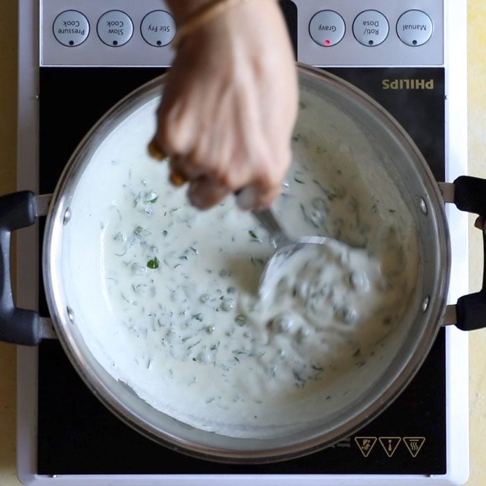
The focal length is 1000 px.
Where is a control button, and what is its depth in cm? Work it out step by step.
Pixel: (327, 28)
Opposite edges: (314, 16), (340, 39)
Size in the image = sqrt((340 - 314)**2 + (39 - 16)**2) = 35 px
True size ~ 2.2 cm
Distance from the camera = focal length * true size / size in the image = 1000 * 2.2 / 35 = 62.9 cm
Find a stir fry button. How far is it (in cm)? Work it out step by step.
Pixel: (158, 28)
Opposite edges: (157, 46), (159, 10)
Size in the image = sqrt((159 - 157)**2 + (46 - 10)**2) = 36 px
True size ~ 2.3 cm
Distance from the camera = focal length * true size / size in the image = 1000 * 2.3 / 36 = 63.9 cm
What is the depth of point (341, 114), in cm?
63.2
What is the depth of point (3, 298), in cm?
57.1
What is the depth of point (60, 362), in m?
0.634
